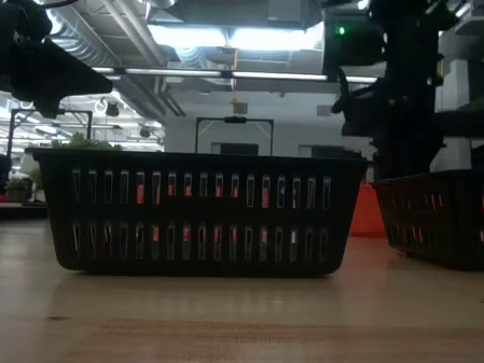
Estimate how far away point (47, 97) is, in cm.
41.3
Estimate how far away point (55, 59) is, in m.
0.40
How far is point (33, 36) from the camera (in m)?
0.43
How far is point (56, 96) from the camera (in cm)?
41.7
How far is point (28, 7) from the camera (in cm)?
39.0
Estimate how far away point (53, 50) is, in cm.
39.1
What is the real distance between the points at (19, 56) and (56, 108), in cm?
12.5
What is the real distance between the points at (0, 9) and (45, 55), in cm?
7.2
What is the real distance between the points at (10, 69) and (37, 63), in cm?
3.8
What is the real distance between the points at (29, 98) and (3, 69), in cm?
11.9
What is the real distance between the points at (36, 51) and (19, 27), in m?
0.05
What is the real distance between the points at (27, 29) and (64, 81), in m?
0.09
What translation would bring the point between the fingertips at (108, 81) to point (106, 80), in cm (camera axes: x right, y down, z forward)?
0.0, 0.0, -0.7
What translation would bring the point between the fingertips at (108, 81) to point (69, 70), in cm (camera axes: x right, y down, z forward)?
-3.3, -0.6, -2.6
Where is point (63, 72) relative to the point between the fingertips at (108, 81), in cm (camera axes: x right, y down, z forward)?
-3.8, -0.2, -2.9
